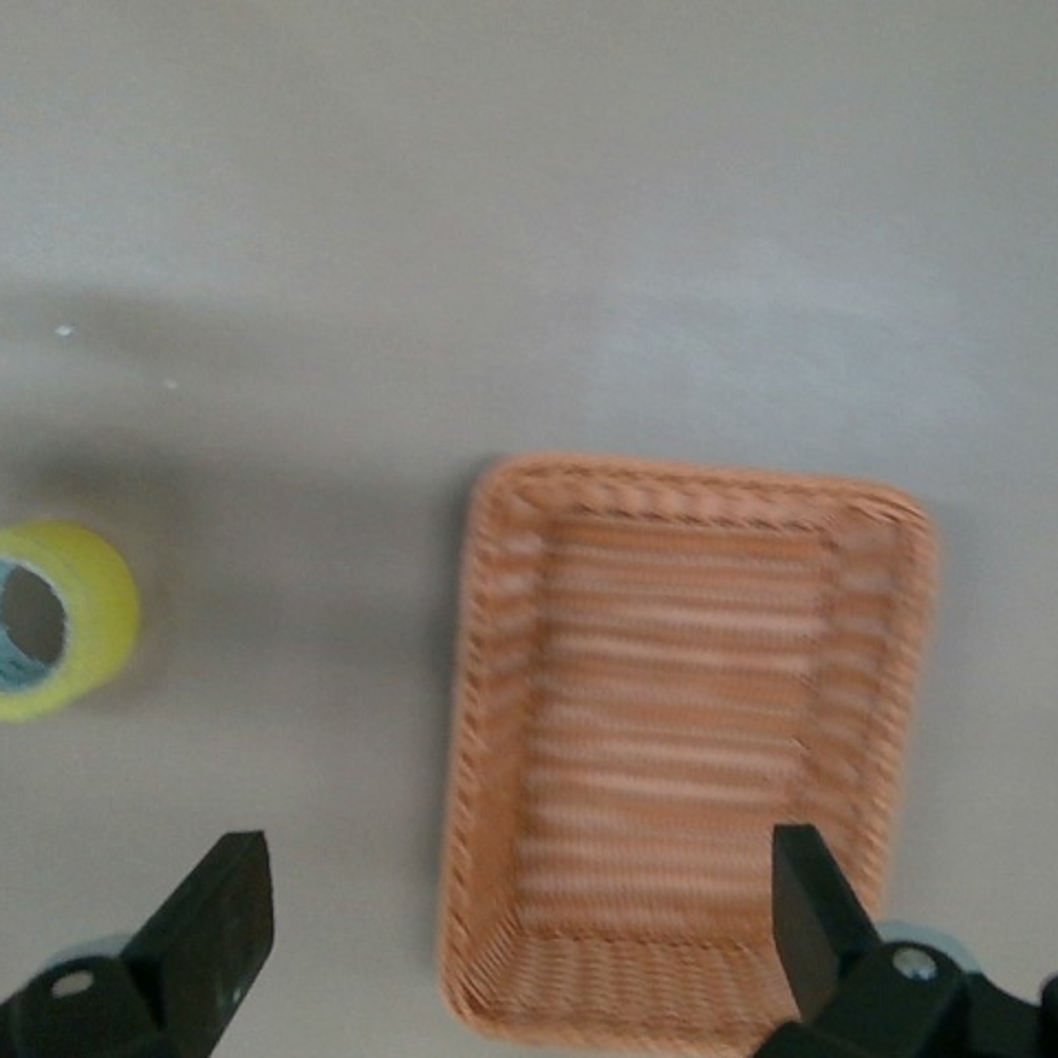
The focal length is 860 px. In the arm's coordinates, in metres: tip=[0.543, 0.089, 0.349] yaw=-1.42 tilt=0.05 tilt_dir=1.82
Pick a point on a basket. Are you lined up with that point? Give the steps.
Basket: pixel (688, 655)
Where the gripper would land: (583, 563)
Gap right in the image ~ 0.062 m
Gap up in the image ~ -0.056 m
Image right, in the arm's axes = (cos(yaw), sin(yaw)) = (cos(-1.42), sin(-1.42)) = (0.150, -0.989)
Image up, in the arm's axes = (-sin(yaw), cos(yaw)) = (0.989, 0.150)
Move = gap right * image right + gap up * image up = 0.062 * (0.150, -0.989) + (-0.056) * (0.989, 0.150) = (-0.046, -0.070) m
New position = tip + move = (0.543, 0.089) + (-0.046, -0.070) = (0.497, 0.019) m
Distance to move = sqrt((-0.046)**2 + (-0.070)**2) = 0.084 m
Lined up (within 0.02 m)? 0.084 >= 0.02, so no
